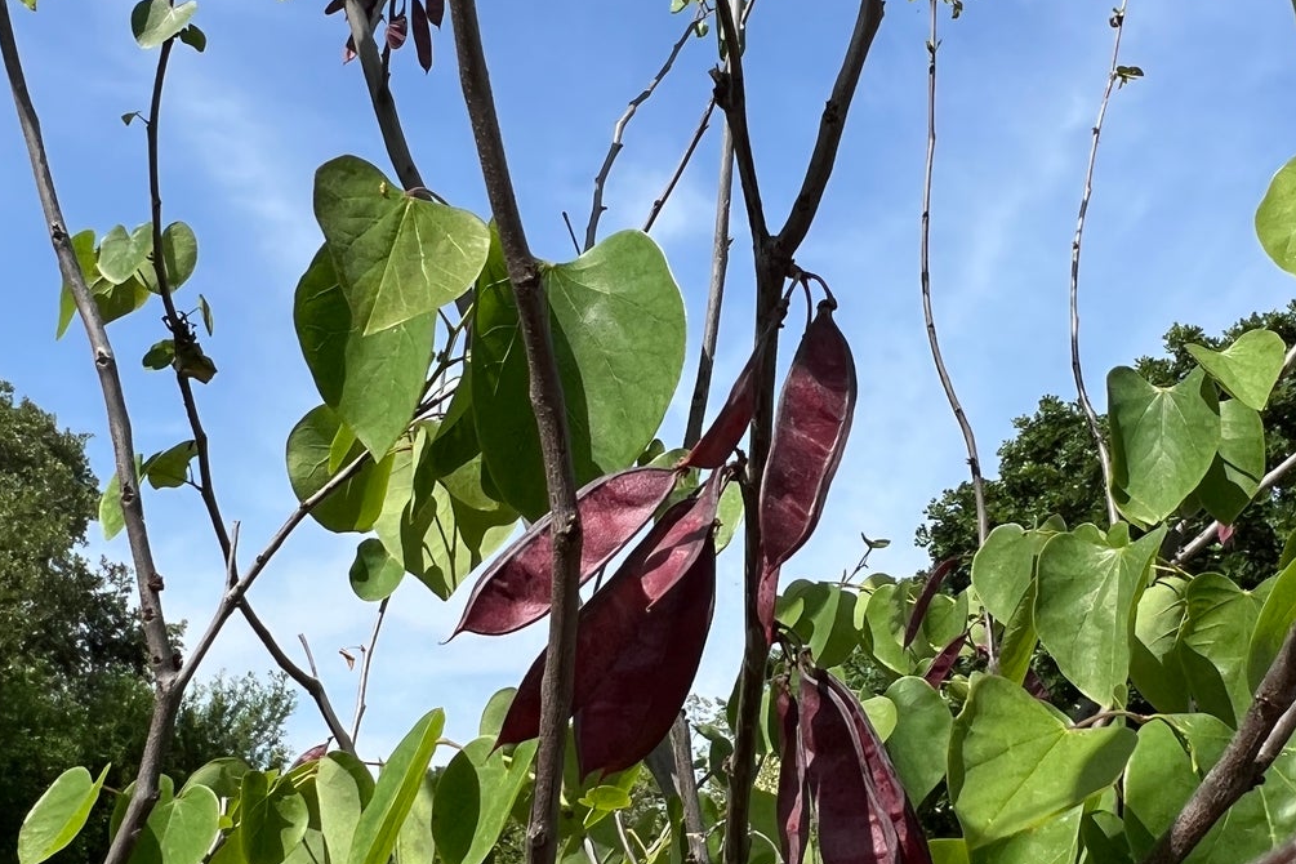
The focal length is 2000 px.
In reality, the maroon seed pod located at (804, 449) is 1.6 centimetres wide.
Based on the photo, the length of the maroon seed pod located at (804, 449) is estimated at 8.0 centimetres.
